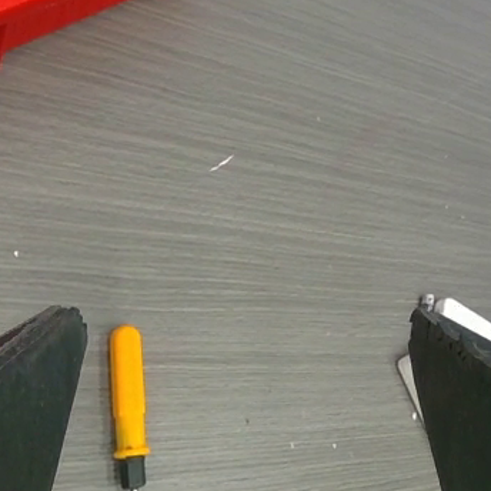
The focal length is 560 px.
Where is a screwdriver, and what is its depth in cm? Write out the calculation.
Position in the image: (129, 386)
Edges: (114, 453), (148, 451)
Size in the image = √((148 - 114)² + (453 - 451)²) = 34 px
Actual size ≈ 1.8 cm
Depth = focal length · actual size / size in the image = 560 · 1.8 / 34 = 29.6 cm
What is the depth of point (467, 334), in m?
0.12
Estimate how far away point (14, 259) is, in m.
0.32
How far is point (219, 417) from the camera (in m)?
0.35
